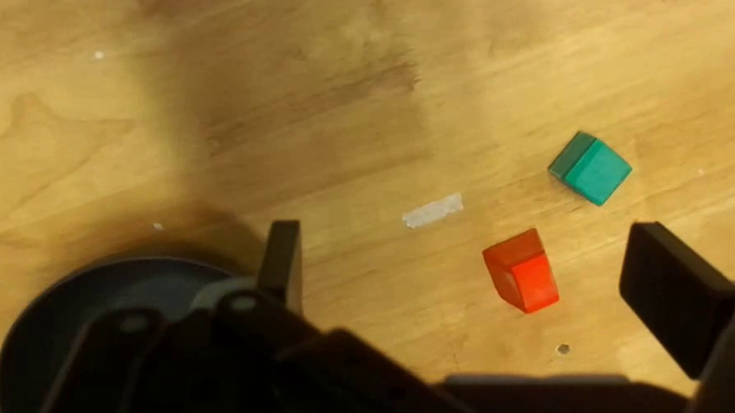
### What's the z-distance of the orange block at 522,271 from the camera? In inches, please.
15.1 inches

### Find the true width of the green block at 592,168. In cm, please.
4.3 centimetres

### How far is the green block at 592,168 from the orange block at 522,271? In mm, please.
79 millimetres

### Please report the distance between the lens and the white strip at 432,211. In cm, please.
38.8 centimetres

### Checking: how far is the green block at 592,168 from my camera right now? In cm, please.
38.2 centimetres

